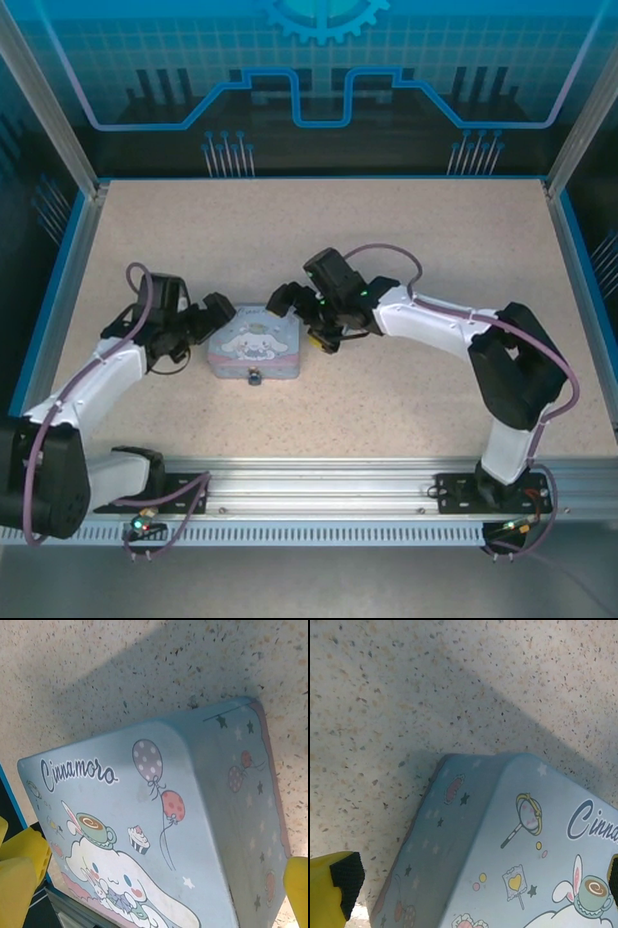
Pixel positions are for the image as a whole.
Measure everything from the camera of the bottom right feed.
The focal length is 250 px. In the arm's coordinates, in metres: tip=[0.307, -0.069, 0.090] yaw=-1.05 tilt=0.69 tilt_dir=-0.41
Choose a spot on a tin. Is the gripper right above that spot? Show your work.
Tin: at (532, 851)
Spot straight below the gripper: (475, 860)
Error right in the image ≈ 0.030 m
Error up in the image ≈ -0.002 m
Image right, in the arm's axes = (cos(yaw), sin(yaw)) = (cos(-1.05), sin(-1.05)) = (0.498, -0.867)
Image up, in the arm's axes = (-sin(yaw), cos(yaw)) = (0.867, 0.498)
Move = error right × image right + error up × image up = 0.030 × (0.498, -0.867) + (-0.002) × (0.867, 0.498) = (0.013, -0.027) m
Target = tip + move = (0.307, -0.069) + (0.013, -0.027) = (0.320, -0.096) m
Distance to move = √(0.013² + (-0.027)²) = 0.030 m
Lined up (within 0.02 m)? 0.030 ≥ 0.02, so no
